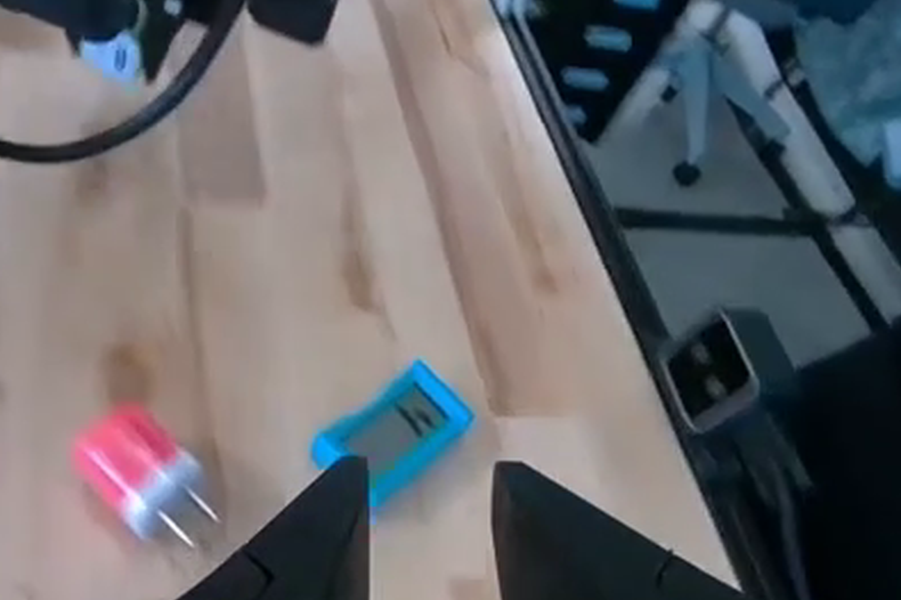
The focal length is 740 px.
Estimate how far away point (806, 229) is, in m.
1.908
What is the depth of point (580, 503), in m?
0.088
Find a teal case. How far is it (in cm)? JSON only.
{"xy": [393, 434], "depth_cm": 30.0}
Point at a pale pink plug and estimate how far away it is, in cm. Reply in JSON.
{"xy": [135, 466], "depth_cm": 24.8}
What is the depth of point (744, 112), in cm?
214.8
